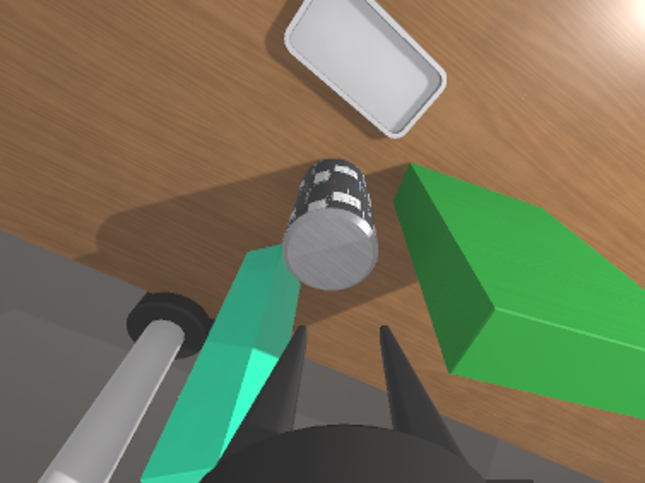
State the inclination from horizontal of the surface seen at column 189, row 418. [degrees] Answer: 90
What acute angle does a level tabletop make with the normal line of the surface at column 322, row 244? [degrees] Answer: 90
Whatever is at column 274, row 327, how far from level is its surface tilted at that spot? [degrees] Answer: 90
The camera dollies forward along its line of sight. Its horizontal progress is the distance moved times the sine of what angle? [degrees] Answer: 30
